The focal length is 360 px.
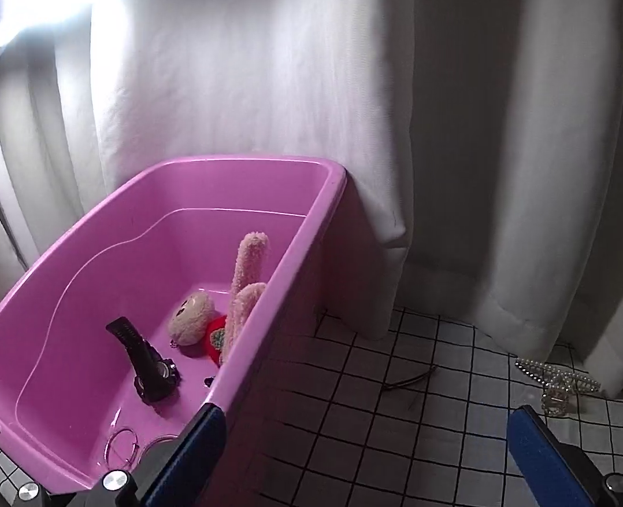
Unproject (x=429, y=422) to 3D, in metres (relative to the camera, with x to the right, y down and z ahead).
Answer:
(0.116, 0.168, 0.312)

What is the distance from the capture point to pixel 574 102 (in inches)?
7.60

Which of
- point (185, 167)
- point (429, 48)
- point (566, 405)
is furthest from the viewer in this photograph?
point (185, 167)

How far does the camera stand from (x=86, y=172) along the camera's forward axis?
45.2 cm

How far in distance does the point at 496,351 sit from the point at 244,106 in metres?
0.418

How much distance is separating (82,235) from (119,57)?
0.192 m

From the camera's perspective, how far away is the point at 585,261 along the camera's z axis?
0.834 feet

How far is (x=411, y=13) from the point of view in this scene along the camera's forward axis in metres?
0.218

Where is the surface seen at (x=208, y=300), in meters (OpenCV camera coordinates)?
(-0.122, 0.051, 0.405)

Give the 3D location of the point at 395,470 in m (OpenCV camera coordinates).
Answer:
(0.072, 0.197, 0.274)

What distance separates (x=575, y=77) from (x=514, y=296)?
0.749 feet

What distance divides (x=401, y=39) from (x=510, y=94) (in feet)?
0.364

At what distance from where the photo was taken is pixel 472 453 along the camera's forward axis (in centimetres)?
27.6

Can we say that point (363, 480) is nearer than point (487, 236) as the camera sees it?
Yes

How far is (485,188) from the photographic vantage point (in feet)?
1.053

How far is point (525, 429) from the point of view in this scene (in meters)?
0.081

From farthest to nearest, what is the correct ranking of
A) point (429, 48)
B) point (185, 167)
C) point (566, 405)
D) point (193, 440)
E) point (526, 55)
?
point (185, 167), point (566, 405), point (429, 48), point (526, 55), point (193, 440)

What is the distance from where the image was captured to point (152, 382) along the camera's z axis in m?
0.324

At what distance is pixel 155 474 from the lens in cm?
6.8

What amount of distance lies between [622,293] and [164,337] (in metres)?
0.545

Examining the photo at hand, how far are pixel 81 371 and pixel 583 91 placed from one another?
0.507 m

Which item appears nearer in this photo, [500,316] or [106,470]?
[106,470]

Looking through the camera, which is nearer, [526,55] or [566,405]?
[526,55]
